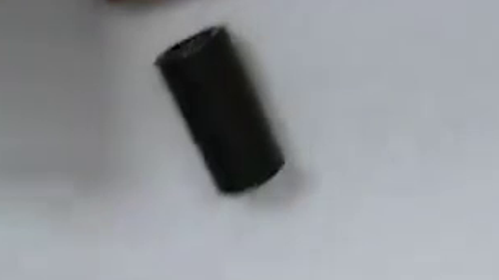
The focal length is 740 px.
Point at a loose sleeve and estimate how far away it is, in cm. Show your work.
Pixel: (220, 108)
Edge pixels: (187, 38), (259, 185)
Span in the image = √((259 - 187)² + (185 - 38)²) = 164 px
Physical span ≈ 3.7 cm
Depth = focal length × physical span / span in the image = 740 × 3.7 / 164 = 16.7 cm
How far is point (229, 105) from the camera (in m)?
0.166
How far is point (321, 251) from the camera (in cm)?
19.4
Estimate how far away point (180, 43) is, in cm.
17.0
